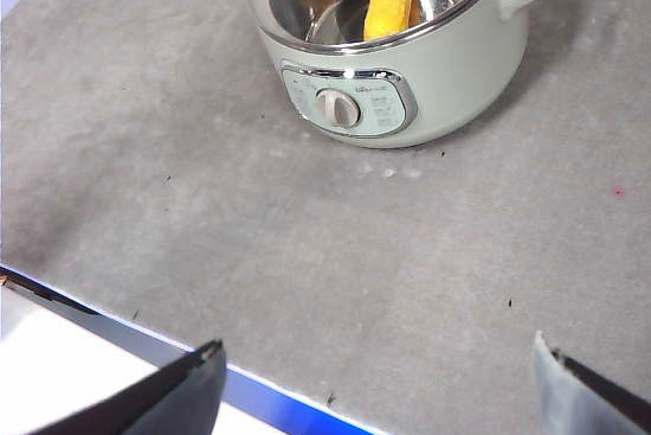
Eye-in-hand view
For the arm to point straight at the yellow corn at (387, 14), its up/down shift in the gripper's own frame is 0.097 m up.
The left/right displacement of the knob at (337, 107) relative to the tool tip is 0.041 m to the left.
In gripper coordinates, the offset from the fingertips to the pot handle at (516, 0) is 0.100 m to the right, 0.103 m up and 0.341 m forward.
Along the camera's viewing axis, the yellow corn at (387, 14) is 0.506 m out.
